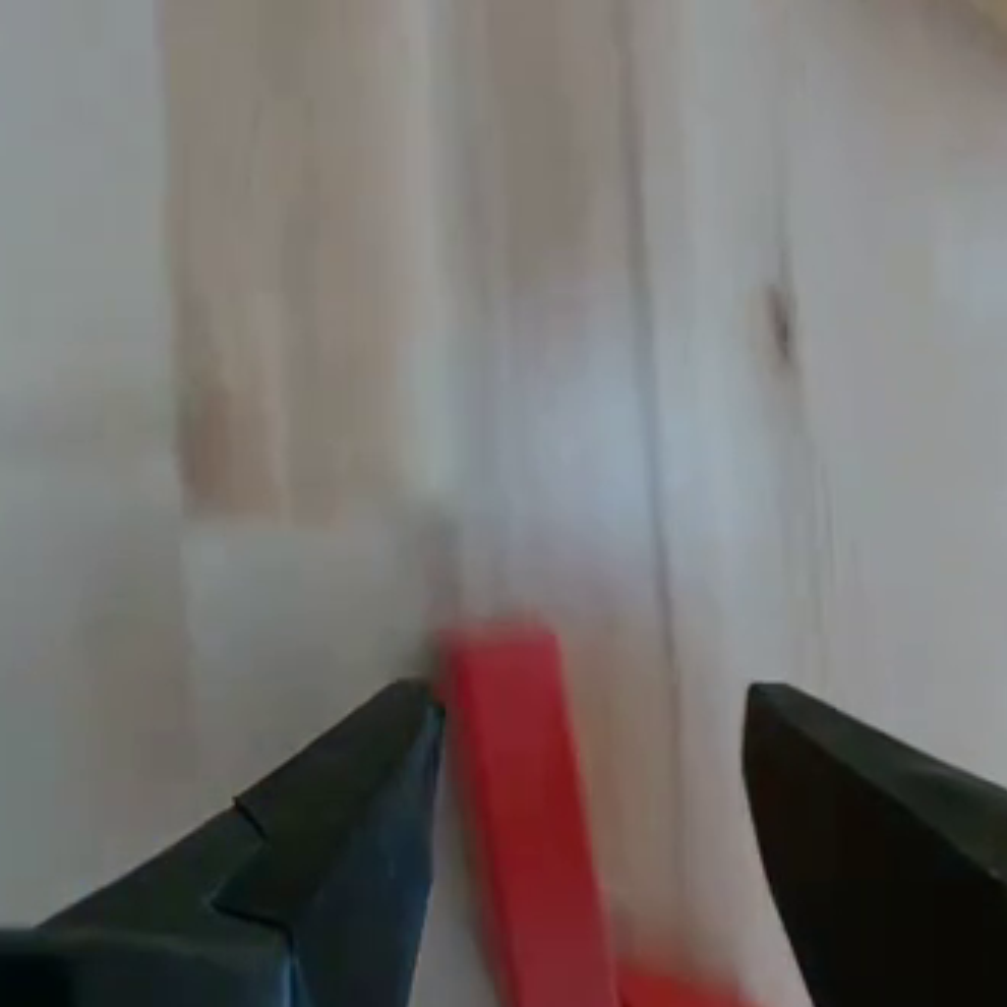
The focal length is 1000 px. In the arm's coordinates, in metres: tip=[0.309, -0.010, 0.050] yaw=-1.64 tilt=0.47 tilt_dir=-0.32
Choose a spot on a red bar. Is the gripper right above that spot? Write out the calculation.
Red bar: pixel (526, 840)
Spot straight below the gripper: (557, 712)
Gap right in the picture ~ -0.005 m
Gap up in the picture ~ -0.017 m
Picture right, in the arm's axes = (cos(yaw), sin(yaw)) = (cos(-1.64), sin(-1.64)) = (-0.069, -0.998)
Picture up, in the arm's axes = (-sin(yaw), cos(yaw)) = (0.998, -0.069)
Move = gap right * picture right + gap up * picture up = -0.005 * (-0.069, -0.998) + (-0.017) * (0.998, -0.069) = (-0.017, 0.006) m
Goal = tip + move = (0.309, -0.010) + (-0.017, 0.006) = (0.292, -0.004) m
Distance to move = sqrt((-0.017)**2 + 0.006**2) = 0.018 m
Lined up (within 0.02 m)? 0.018 < 0.02, so yes
